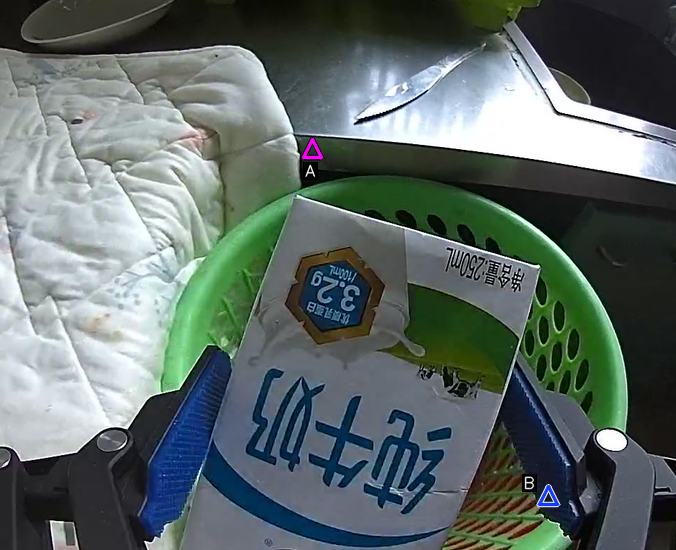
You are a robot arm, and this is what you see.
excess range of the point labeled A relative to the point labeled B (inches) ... 8.0
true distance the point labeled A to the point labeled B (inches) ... 9.8
